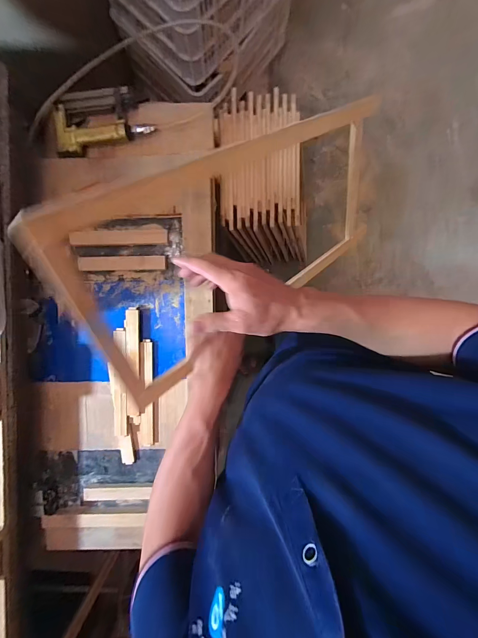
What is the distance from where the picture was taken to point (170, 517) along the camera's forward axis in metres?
0.358

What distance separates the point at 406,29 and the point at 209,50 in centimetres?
122.1

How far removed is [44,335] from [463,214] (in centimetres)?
186.9

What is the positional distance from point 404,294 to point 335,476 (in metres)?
1.380

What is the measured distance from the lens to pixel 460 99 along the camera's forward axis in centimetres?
130.7

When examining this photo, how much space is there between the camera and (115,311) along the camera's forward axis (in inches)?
26.14

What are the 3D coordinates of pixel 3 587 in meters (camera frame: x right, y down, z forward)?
(-0.475, 0.541, 0.570)

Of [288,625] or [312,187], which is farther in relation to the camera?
[312,187]

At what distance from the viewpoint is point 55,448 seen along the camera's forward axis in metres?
0.686

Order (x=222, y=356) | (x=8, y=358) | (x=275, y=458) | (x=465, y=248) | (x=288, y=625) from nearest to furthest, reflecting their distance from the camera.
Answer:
(x=288, y=625) → (x=275, y=458) → (x=222, y=356) → (x=8, y=358) → (x=465, y=248)

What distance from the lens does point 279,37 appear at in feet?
3.872

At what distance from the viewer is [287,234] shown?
2.549 ft

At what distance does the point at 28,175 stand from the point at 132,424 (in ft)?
1.986

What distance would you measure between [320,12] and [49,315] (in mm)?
1816

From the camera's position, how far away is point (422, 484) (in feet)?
0.600

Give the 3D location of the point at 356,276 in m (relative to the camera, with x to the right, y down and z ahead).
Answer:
(0.605, -0.220, 1.452)

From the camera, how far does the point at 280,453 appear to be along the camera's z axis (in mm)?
292

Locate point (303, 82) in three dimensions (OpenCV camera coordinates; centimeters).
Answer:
(31.4, -114.6, 137.4)

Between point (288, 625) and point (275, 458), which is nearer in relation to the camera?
point (288, 625)

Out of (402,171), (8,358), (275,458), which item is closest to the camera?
(275,458)

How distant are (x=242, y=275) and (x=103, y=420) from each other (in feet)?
1.921

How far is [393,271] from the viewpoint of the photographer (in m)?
1.405

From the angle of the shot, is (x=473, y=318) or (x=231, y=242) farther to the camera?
(x=231, y=242)
